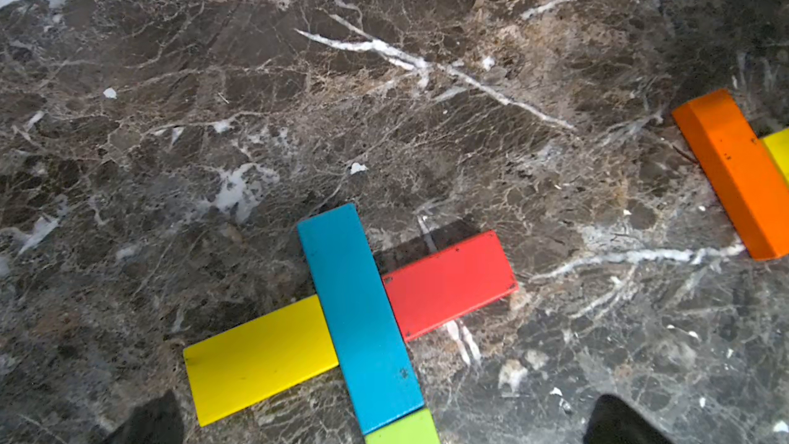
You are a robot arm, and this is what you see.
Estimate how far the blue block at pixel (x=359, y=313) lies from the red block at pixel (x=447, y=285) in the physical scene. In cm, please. Approximately 4 centimetres.
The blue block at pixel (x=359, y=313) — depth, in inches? The depth is 7 inches.
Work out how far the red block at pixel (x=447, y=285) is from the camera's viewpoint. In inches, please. Estimated at 8 inches.
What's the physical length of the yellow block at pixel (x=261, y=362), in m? It measures roughly 0.06 metres.
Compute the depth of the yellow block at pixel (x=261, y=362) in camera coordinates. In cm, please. Its depth is about 18 centimetres.
